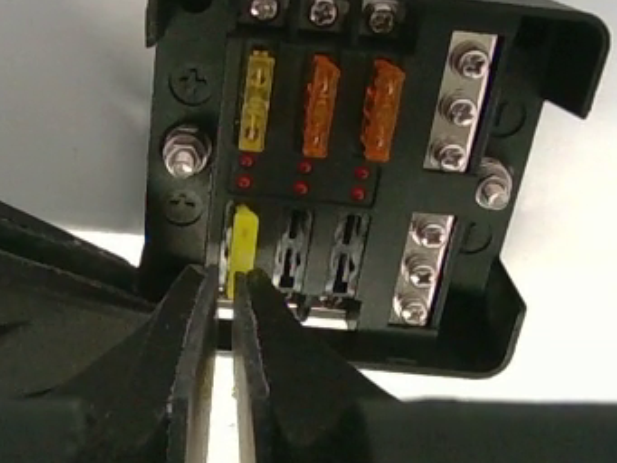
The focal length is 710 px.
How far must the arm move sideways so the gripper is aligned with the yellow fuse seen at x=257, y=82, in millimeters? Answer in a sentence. Compared with the fingertips, the yellow fuse seen at x=257, y=82 sits off to the side by 10 mm right.
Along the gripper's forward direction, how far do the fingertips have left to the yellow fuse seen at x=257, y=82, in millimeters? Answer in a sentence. Along the gripper's pointing direction, the yellow fuse seen at x=257, y=82 lies ahead of the fingertips by 24 mm.
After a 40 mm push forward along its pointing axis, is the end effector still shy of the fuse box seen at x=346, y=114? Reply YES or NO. NO
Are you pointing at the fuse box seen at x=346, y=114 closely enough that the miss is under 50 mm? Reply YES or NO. YES
